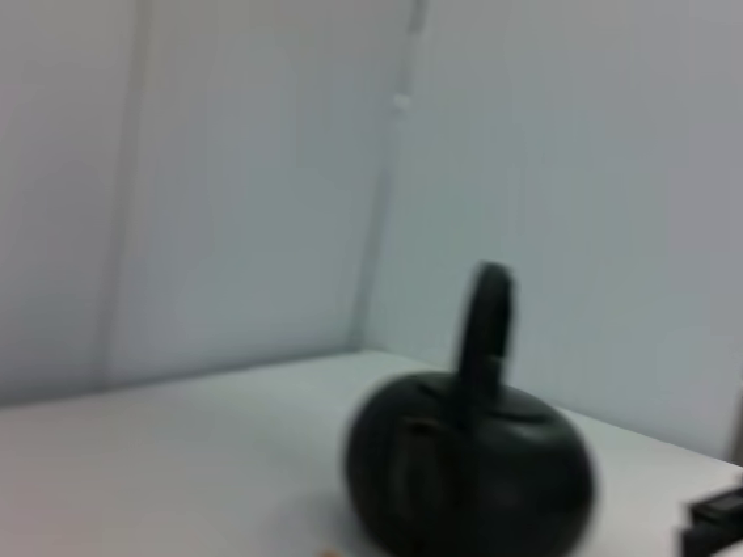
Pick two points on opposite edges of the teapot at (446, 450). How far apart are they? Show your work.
True span: about 11.2 cm
Edges: (349, 494), (548, 406)
Span in the image = sqrt((548 - 349)^2 + (494 - 406)^2) = 218 px
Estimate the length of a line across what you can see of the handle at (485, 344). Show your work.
True span: about 8.4 cm
Edges: (468, 429), (501, 265)
Span in the image = sqrt((501 - 468)^2 + (429 - 265)^2) = 167 px
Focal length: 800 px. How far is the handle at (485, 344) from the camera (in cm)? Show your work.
Depth = focal length * true span / span in the image = 800 * 8.4 / 167 = 40.2 cm
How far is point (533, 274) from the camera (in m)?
0.826
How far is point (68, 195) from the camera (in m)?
0.524
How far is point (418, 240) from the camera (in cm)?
88.2
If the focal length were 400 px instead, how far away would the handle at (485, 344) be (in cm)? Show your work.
Depth = focal length * true span / span in the image = 400 * 8.4 / 167 = 20.1 cm
